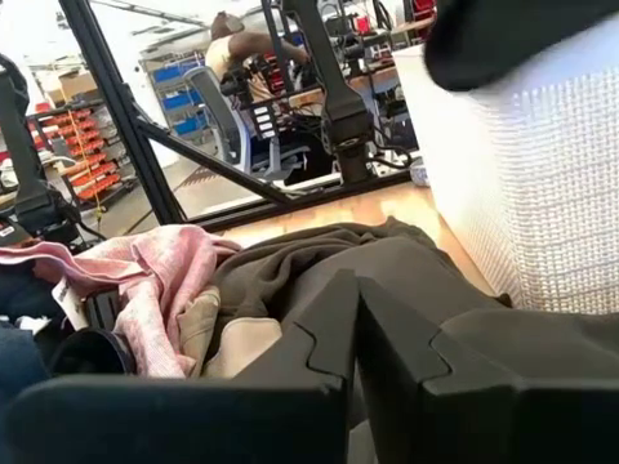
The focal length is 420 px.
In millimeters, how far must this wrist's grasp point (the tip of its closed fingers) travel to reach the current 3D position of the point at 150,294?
187

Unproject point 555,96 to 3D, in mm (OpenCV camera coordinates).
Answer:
(154, -85, 259)

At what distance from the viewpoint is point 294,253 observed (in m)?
0.335

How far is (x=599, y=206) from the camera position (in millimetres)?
289

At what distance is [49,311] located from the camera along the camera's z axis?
25.0 centimetres

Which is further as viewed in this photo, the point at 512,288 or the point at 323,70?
the point at 323,70

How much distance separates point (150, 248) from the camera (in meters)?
0.299

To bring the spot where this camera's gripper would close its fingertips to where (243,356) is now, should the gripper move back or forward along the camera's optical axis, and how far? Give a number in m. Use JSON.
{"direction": "forward", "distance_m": 0.109}

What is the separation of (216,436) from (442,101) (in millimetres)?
350

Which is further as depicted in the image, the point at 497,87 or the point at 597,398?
the point at 497,87

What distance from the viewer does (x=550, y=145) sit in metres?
0.272

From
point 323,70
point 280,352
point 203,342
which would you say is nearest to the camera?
point 280,352

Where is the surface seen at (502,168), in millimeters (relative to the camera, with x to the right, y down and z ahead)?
(130, -43, 281)

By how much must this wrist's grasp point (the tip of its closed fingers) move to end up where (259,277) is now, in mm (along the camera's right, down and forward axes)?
(-47, 14, 190)

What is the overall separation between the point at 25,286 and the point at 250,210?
55.3 cm

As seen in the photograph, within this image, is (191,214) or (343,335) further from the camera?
(191,214)

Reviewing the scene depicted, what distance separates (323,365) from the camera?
0.062m

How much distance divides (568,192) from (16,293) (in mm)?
361

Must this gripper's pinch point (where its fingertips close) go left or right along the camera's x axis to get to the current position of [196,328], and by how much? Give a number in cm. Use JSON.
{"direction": "left", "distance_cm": 8.1}

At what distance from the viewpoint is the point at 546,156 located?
276 millimetres

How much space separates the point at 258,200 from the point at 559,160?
2.027 ft

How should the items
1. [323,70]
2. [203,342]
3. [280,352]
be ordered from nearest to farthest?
[280,352]
[203,342]
[323,70]

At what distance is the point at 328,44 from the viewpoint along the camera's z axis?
71.8 centimetres

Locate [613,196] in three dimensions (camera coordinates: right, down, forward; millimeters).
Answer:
(210, -24, 285)

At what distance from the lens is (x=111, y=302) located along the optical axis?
0.262m

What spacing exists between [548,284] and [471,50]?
18.6 centimetres
